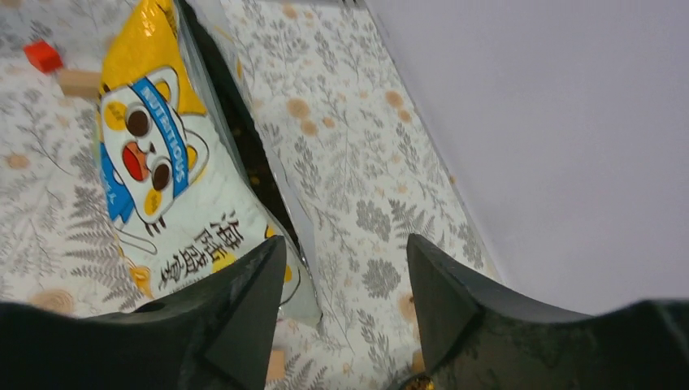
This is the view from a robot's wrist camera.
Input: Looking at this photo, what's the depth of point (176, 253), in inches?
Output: Looks like 10.4 inches.
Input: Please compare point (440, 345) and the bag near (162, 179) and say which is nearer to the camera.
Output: point (440, 345)
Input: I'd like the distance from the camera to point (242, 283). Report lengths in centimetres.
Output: The depth is 9.2 centimetres.
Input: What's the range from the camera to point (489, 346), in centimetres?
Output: Point (489, 346) sits about 6.4 centimetres away.
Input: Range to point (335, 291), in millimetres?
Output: It's roughly 479 millimetres from the lens.
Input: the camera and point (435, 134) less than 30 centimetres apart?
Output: No.
